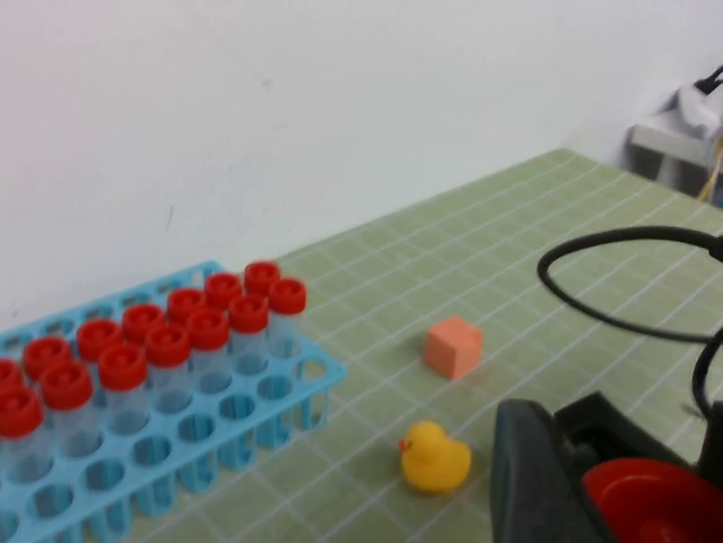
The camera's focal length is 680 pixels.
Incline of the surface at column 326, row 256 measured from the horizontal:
0°
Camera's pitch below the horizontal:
31°
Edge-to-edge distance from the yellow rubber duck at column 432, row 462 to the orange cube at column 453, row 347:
10.3 centimetres
